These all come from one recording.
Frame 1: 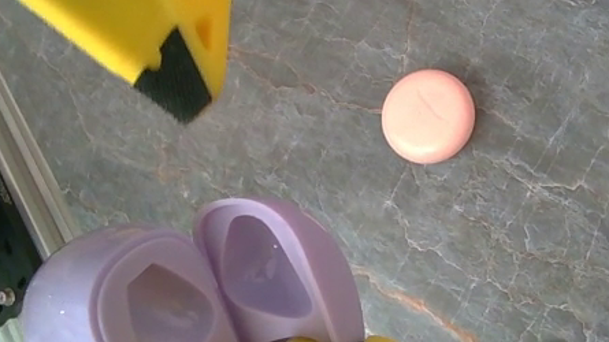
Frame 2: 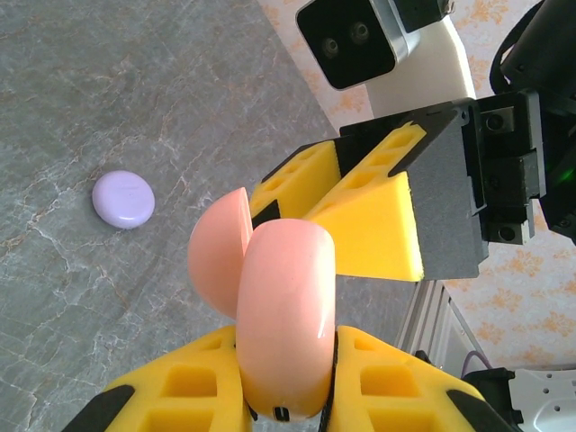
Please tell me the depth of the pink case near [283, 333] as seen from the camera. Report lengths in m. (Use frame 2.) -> 0.064 m
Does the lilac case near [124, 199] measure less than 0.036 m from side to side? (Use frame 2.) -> no
